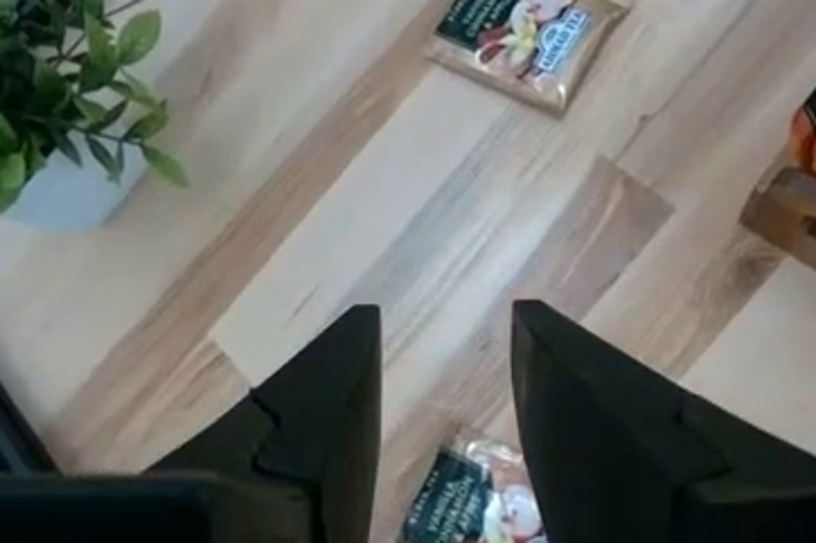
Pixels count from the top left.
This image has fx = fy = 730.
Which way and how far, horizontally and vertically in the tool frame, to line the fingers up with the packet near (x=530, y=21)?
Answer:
right: 5.7 centimetres / up: 2.3 centimetres
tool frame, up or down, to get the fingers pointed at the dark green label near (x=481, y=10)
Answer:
up
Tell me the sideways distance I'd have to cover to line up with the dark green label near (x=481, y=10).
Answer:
right: 3.6 centimetres
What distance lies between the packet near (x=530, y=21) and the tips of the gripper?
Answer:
26.0 centimetres
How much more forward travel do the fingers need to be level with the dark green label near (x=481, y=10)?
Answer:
26.6 centimetres
